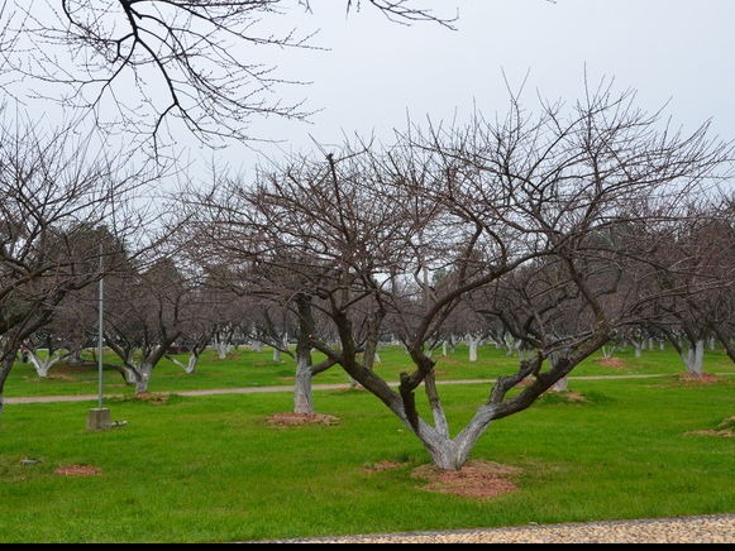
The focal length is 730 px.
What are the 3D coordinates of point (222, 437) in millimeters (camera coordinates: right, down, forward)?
(-2823, 3153, 14139)

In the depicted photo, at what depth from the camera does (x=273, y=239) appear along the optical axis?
877 cm

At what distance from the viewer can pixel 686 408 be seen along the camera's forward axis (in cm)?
1953

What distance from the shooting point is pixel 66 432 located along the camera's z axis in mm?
15343

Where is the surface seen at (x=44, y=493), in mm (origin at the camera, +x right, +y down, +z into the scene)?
(-4054, 2743, 9089)

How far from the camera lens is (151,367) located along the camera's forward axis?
24889 mm

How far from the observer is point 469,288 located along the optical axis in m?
8.40

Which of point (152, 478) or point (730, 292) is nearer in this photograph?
point (152, 478)

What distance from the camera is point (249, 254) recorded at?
27.6ft

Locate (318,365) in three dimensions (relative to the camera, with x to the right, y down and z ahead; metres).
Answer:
(-1.16, 2.12, 17.16)

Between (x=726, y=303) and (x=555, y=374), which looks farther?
(x=726, y=303)

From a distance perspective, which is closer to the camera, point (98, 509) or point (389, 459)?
point (98, 509)

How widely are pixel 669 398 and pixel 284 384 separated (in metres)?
15.3

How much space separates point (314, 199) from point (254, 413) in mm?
10415

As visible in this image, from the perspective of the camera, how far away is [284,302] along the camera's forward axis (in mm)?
8684

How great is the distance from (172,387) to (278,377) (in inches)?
257

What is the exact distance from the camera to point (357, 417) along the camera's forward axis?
57.0 feet

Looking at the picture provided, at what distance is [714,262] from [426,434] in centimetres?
536

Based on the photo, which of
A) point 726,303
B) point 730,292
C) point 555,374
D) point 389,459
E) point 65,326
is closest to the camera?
point 555,374

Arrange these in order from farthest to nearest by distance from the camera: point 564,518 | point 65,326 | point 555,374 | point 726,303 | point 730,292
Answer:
point 65,326
point 726,303
point 730,292
point 555,374
point 564,518

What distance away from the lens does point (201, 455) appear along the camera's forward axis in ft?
39.4

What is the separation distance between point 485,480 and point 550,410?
1056 centimetres

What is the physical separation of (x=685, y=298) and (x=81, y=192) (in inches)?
369
